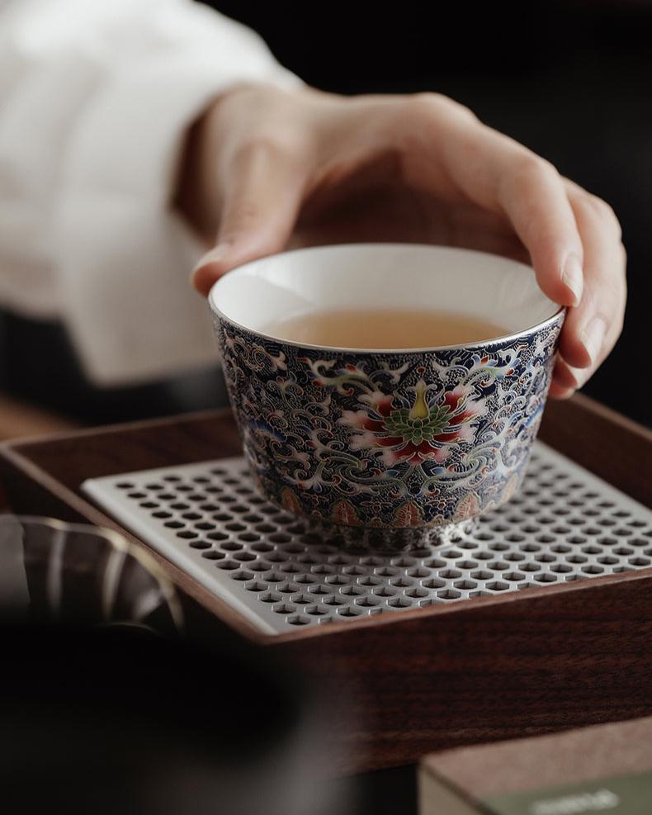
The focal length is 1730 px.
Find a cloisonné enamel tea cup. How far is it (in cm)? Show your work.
Pixel: (387, 397)
Edges: (224, 370), (543, 405)
Apparent size = √((543 − 224)² + (405 − 370)²) = 321 px
True size ≈ 7.7 cm
Depth = focal length × true size ÷ apparent size = 1730 × 7.7 ÷ 321 = 41.5 cm
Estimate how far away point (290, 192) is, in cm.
52.9
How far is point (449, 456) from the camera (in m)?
0.41
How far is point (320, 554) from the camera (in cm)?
43.6
